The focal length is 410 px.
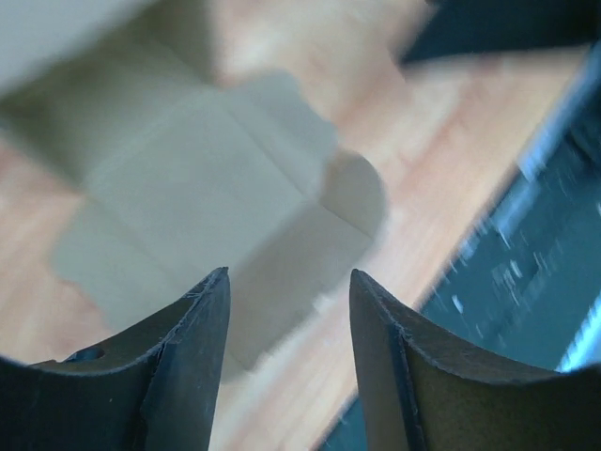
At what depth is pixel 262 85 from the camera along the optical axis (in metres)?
0.28

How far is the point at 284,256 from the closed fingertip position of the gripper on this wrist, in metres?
0.12

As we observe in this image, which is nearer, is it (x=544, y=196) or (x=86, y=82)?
(x=86, y=82)

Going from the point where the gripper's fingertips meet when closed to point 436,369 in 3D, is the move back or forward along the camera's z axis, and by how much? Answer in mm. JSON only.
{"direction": "back", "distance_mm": 85}

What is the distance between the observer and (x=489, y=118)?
32.3cm

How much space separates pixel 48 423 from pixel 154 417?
25mm

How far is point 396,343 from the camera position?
8.4cm

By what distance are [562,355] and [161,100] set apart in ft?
1.12

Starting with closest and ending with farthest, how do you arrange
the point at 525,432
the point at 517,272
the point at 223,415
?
1. the point at 525,432
2. the point at 223,415
3. the point at 517,272

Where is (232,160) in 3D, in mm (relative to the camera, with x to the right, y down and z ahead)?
(-45, -43, 270)

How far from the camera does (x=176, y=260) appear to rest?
25.4 cm

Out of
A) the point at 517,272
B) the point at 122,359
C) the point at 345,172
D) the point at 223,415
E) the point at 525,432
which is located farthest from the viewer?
the point at 517,272

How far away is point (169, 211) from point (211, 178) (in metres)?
0.03

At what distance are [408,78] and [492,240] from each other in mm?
138

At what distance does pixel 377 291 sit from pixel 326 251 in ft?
0.52

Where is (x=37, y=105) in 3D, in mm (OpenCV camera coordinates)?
(-162, -74, 245)

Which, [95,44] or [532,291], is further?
[532,291]

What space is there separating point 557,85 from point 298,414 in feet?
1.10

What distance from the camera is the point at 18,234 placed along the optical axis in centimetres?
23.5

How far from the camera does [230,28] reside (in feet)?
0.92

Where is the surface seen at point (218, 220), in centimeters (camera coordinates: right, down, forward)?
(-5.4, -0.3, 26.4)

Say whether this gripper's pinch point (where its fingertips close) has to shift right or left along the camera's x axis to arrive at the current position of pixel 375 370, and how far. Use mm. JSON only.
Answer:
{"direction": "right", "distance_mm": 23}

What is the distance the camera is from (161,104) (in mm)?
264

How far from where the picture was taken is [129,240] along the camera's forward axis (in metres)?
0.25

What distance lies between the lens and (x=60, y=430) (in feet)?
0.15

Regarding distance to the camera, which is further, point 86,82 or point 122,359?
point 86,82

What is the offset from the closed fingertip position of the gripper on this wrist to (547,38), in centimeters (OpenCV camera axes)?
(9.9, -9.1, 0.8)
